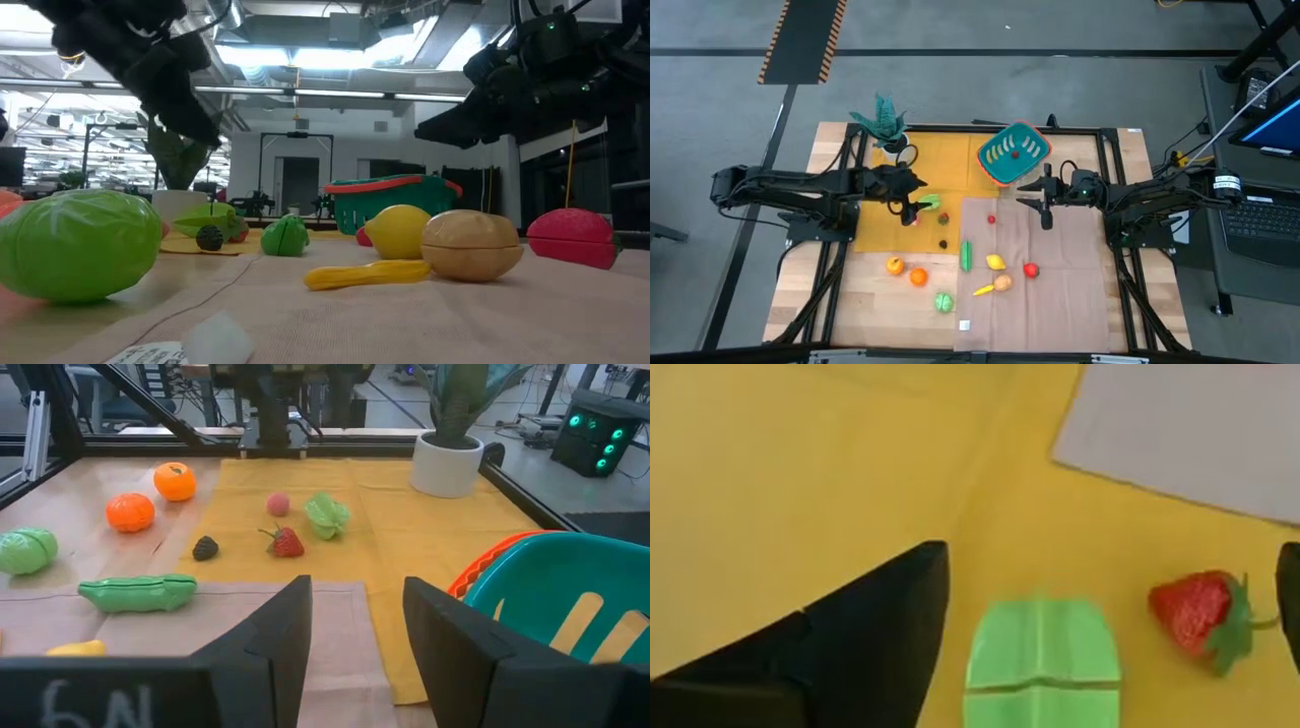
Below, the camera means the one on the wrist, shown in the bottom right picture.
- Work out how far left or right the strawberry at (1200, 612) is from the claw. Use cm. Reply in plain English.
- That's 4.2 centimeters right.
- How far forward is the strawberry at (1200, 612), measured from the fingertips along where the gripper points (cm)? Reply in plain English.
- 7.7 centimeters from the fingertips.
